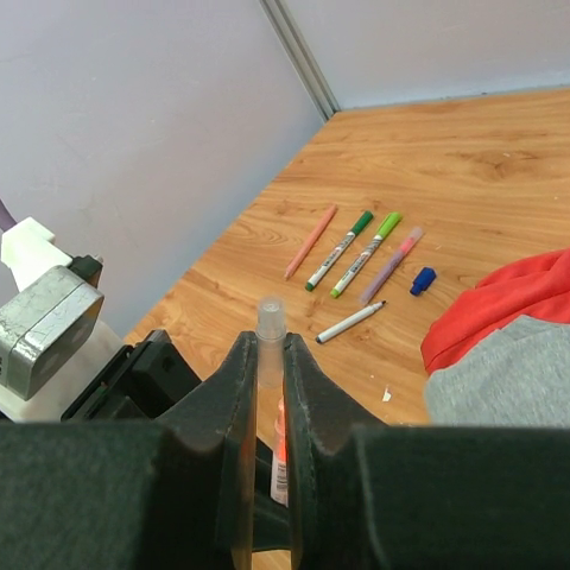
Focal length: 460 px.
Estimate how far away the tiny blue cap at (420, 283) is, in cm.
50.2
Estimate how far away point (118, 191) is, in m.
0.77
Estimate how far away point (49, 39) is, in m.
0.67
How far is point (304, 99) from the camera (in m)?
0.95
